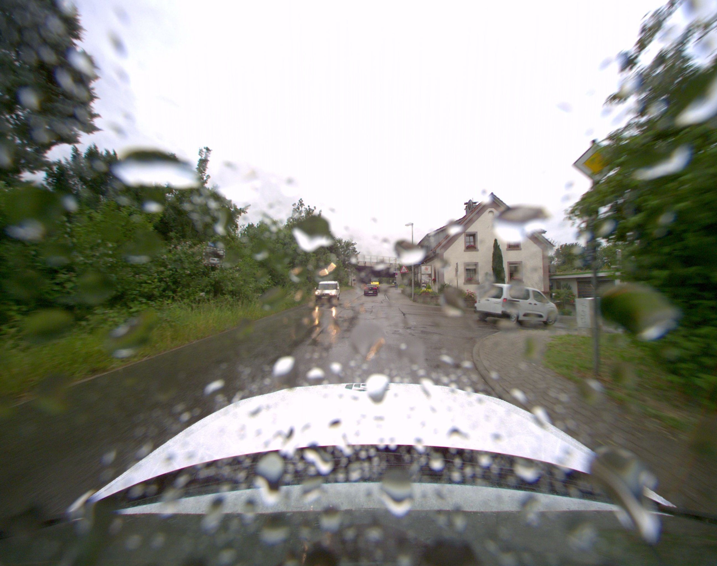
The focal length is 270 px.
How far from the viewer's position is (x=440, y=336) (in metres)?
7.87

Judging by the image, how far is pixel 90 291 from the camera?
6009 millimetres

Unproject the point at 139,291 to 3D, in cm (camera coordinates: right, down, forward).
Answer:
(-619, 28, 740)

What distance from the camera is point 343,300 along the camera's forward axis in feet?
75.2

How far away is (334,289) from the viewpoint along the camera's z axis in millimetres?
22354

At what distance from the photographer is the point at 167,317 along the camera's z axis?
717 cm

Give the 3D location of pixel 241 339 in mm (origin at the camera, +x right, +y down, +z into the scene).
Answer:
(-4850, 2296, 10671)

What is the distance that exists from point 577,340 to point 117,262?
42.2 ft

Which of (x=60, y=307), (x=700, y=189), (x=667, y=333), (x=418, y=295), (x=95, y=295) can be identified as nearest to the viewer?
(x=700, y=189)

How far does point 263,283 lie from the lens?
1558cm

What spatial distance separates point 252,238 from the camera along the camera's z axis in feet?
79.1

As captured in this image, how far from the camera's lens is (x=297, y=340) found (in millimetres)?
7188

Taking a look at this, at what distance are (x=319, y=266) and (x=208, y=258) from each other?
109 ft

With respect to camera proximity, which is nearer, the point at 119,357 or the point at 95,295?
the point at 119,357

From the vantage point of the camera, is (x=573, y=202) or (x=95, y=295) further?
(x=95, y=295)

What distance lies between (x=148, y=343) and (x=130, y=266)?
4.90 metres

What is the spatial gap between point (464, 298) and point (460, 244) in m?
5.35

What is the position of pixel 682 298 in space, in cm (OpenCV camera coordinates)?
(322, 17, 271)

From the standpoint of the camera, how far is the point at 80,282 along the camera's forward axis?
6.24m

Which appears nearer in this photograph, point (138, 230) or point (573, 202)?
point (573, 202)

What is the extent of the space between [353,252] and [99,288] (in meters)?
71.5

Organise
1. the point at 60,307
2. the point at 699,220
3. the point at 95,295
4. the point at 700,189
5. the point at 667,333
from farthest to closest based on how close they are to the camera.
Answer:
the point at 95,295 → the point at 60,307 → the point at 667,333 → the point at 699,220 → the point at 700,189

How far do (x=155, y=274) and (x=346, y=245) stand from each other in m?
67.9
